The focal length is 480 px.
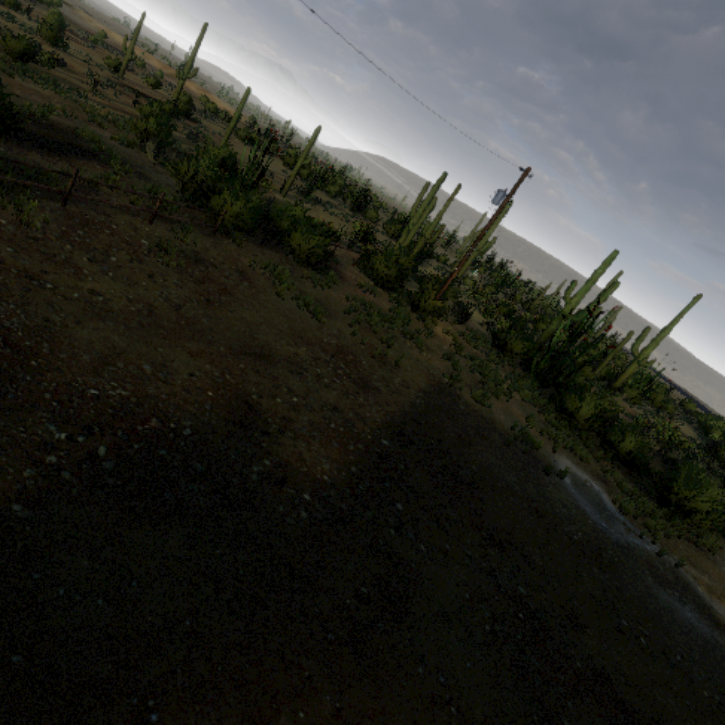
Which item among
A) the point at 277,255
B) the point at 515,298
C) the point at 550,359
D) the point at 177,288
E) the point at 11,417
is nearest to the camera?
the point at 11,417

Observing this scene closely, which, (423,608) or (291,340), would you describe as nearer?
(423,608)

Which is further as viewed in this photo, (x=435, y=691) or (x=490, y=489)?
(x=490, y=489)

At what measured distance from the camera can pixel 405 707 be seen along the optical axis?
516 cm

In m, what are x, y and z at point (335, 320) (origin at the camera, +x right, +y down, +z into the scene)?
(-0.91, -1.40, 15.35)

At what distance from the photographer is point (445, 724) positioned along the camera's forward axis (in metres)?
5.32

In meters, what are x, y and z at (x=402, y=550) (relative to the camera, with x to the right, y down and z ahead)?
(0.56, 2.74, 7.35)

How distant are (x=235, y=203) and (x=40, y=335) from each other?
979 cm

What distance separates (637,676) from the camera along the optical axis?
852 cm

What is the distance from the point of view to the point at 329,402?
10.1 metres

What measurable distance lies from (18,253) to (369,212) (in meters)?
51.6

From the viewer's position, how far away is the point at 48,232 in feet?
29.3

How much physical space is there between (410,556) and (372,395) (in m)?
5.11

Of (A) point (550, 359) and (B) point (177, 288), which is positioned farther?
(A) point (550, 359)

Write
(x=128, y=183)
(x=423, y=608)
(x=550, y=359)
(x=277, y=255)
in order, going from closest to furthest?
(x=423, y=608) → (x=128, y=183) → (x=277, y=255) → (x=550, y=359)

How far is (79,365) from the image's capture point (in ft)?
20.8

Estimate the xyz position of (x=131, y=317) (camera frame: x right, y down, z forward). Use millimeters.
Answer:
(-4167, -823, 8222)

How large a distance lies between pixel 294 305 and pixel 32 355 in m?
8.52

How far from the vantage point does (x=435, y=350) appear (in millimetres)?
19836

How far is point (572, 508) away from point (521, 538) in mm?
4097

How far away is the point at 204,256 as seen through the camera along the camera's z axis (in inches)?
508

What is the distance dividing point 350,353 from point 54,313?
26.2 ft

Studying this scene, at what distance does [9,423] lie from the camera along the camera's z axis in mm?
4853
